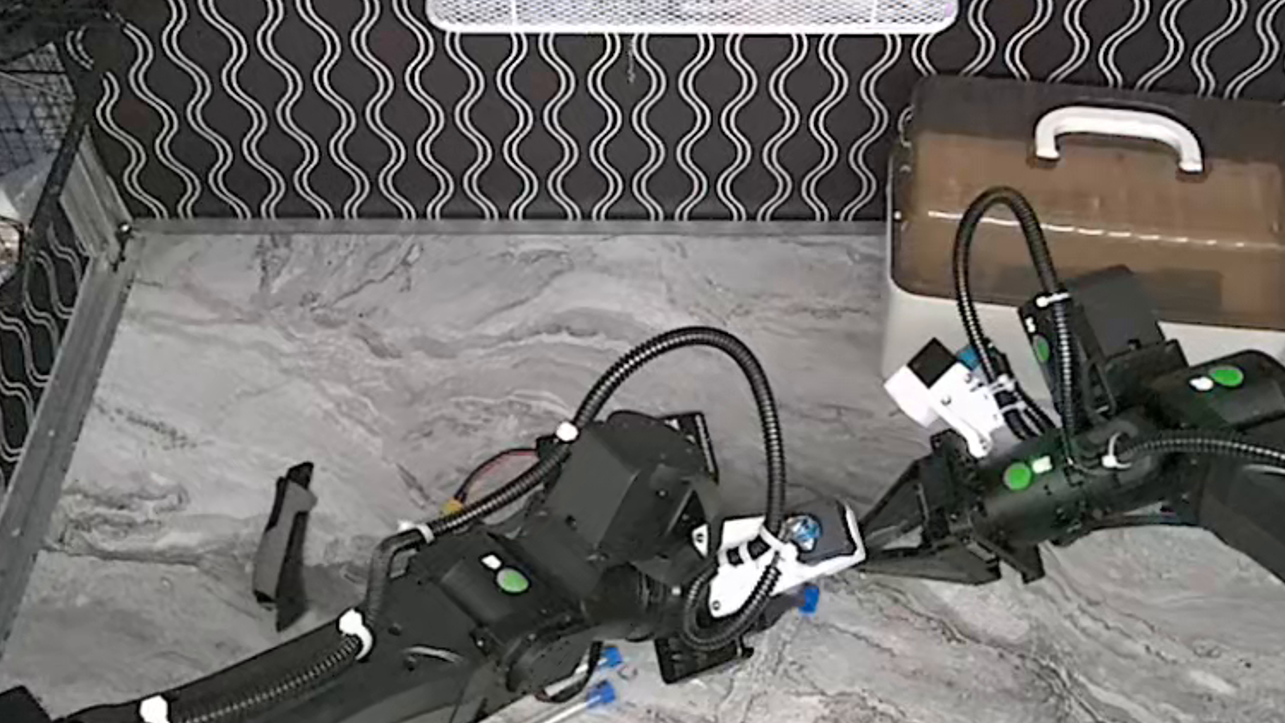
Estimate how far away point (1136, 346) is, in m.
0.674
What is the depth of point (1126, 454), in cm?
61.2
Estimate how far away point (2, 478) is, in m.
1.093
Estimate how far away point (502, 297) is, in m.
1.178
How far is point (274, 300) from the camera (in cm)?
117.7
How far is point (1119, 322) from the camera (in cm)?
67.8
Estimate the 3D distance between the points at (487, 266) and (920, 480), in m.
0.576
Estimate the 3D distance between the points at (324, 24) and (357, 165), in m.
0.158
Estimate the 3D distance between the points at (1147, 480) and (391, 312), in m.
0.735
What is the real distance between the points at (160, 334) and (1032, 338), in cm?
79.0
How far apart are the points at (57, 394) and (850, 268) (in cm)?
74.2
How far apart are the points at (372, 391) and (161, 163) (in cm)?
32.5
